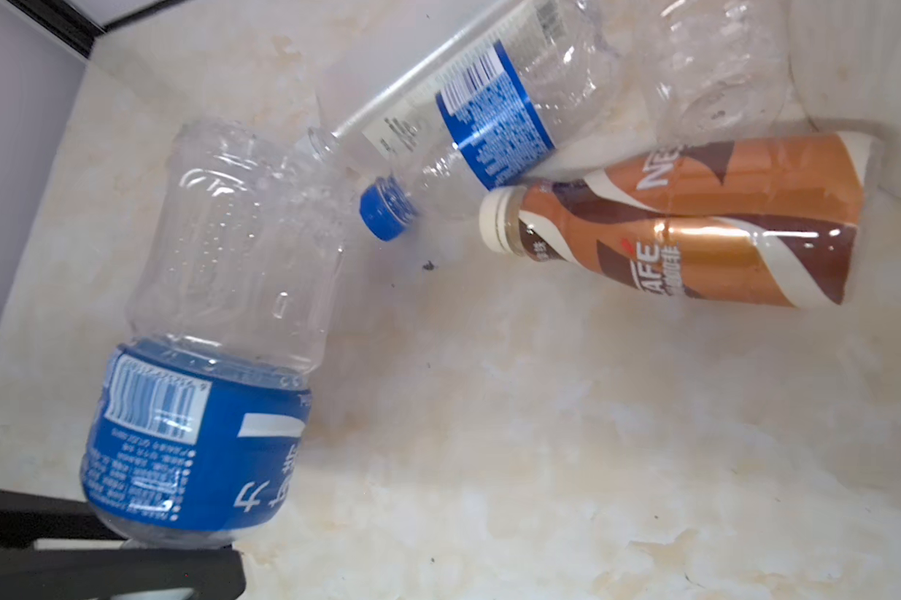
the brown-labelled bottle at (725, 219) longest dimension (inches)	6.3
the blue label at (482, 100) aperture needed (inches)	1.6
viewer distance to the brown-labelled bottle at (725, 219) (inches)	7.0
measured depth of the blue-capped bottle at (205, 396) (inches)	5.8
